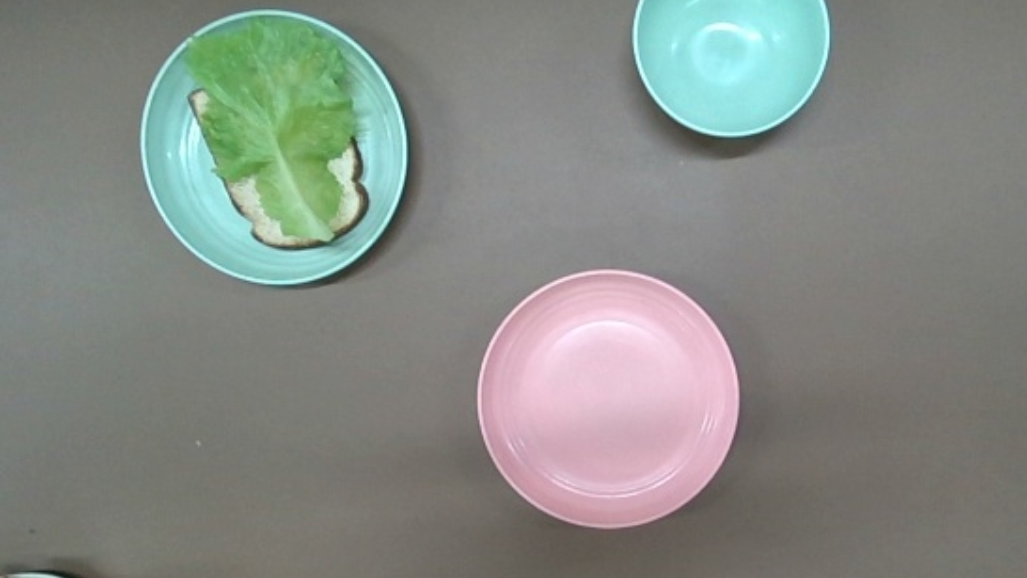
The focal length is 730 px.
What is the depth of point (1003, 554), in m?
0.583
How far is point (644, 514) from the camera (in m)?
0.565
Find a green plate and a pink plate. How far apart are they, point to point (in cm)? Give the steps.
Green plate: pixel (190, 194), depth ≈ 55.6 cm
Pink plate: pixel (608, 392), depth ≈ 57.4 cm
Gap across the image ≈ 35.5 cm
Depth gap = 57.4 - 55.6 = 1.8 cm
Straight-line distance = √(gap across the image² + depth gap²) = √(35.5² + 1.8²) = 35.5 cm
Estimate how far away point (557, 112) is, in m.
0.557
